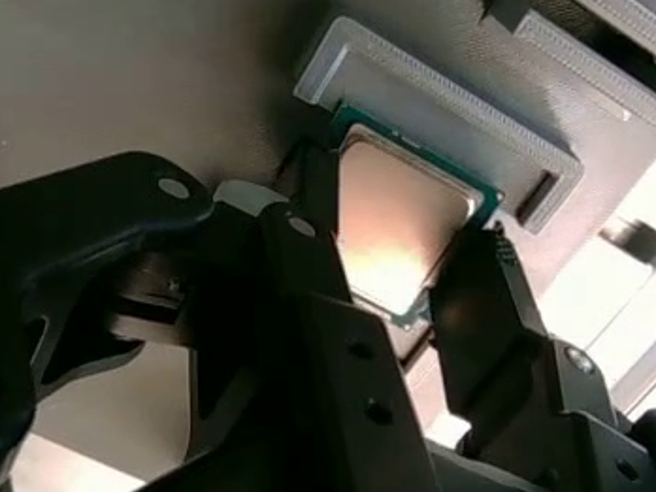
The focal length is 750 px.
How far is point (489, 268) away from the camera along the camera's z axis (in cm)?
14.6

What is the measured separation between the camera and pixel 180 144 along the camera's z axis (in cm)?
15.9

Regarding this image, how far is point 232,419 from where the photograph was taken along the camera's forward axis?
0.099m

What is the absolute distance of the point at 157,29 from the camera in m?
0.149

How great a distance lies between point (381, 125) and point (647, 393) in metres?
0.108

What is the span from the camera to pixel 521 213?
0.154 meters

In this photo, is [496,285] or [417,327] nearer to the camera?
[496,285]

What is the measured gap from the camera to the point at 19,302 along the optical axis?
8.0 centimetres

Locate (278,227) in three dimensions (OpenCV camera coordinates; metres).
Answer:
(-0.008, -0.003, 0.116)

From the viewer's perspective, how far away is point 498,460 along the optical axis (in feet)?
0.380

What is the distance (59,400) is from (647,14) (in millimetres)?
160

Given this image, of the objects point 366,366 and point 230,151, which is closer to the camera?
point 366,366

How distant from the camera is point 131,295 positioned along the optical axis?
0.347 feet

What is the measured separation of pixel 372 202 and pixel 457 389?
41 millimetres

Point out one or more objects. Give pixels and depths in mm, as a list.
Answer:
- raised grey lip (440, 106): 144 mm
- cpu (402, 210): 153 mm

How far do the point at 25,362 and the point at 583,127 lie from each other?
12.2 centimetres

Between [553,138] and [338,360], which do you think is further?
[553,138]

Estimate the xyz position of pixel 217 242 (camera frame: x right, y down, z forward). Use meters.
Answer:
(-0.017, 0.000, 0.113)
